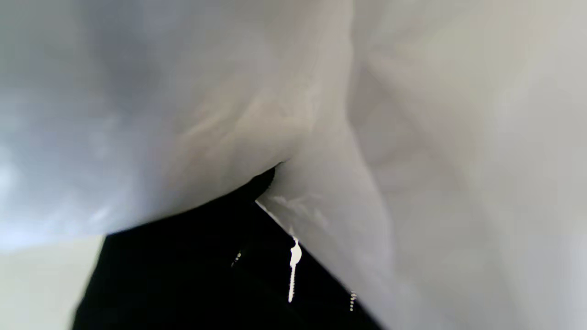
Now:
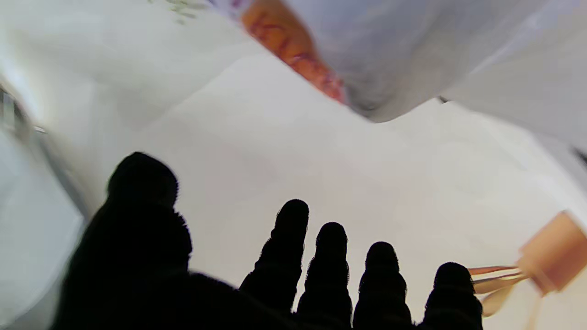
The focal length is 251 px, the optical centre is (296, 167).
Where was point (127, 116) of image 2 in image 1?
out of view
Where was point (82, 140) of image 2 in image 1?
out of view
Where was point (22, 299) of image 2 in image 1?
out of view
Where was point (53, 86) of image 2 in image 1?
out of view
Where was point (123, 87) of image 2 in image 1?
out of view
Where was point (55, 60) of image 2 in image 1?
out of view
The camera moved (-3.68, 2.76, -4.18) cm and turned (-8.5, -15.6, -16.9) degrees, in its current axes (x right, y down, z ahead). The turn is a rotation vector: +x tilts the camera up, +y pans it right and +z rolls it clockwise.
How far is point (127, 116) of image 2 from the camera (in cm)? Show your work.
In image 1: out of view, so can't triangulate
Depth ≈ 41.4 cm
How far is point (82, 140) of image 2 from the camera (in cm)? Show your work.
In image 1: out of view, so can't triangulate
Depth ≈ 41.4 cm
